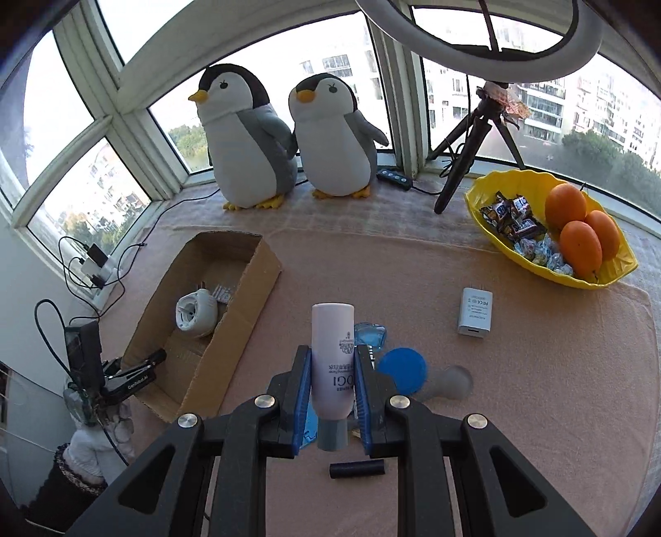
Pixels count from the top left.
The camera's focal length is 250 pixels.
Depth reading at the blue round lid at (x=402, y=370)? (in centimetres) Tell me briefly. -> Approximately 23.3 cm.
Estimate depth: the small black cylinder at (x=357, y=470). (in centimetres) Tell me briefly. -> 18.9 cm, roughly.
Which is the closer of the two, the yellow bowl at (x=492, y=192) or the pale lilac bottle at (x=333, y=355)? Tell me briefly. -> Closer: the pale lilac bottle
Is the tripod at (x=467, y=149) further back in the scene than the white charger at (x=475, y=312)? Yes or no? -> yes
Compared with the point at (x=510, y=371), is the point at (x=410, y=157) closer to the camera? Yes or no? -> no
What is the distance between the small black cylinder at (x=357, y=470) and the tripod at (x=467, y=149), measured point to point? (in centimetres) Tell me briefly. -> They're about 39.4 cm apart.
